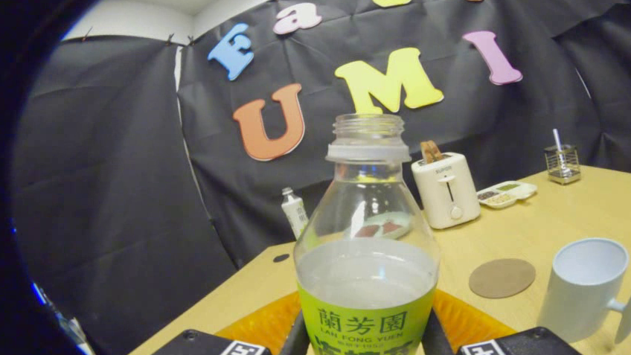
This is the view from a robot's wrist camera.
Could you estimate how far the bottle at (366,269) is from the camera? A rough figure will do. 3 in
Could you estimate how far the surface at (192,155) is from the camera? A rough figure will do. 38 in
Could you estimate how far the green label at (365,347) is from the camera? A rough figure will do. 3 in
